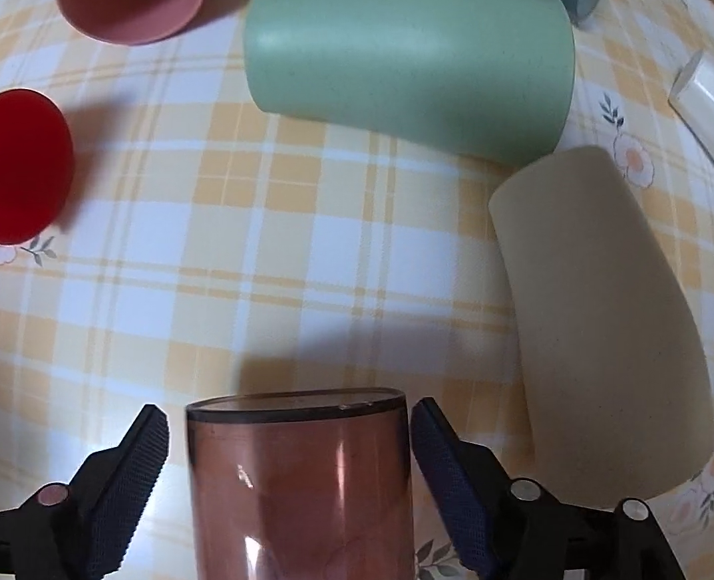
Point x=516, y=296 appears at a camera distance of 13 centimetres.
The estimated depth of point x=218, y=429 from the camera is 9 centimetres.
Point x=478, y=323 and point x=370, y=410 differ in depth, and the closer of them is point x=370, y=410.
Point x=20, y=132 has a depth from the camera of 12 centimetres.
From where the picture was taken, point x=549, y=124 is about 11 centimetres away.
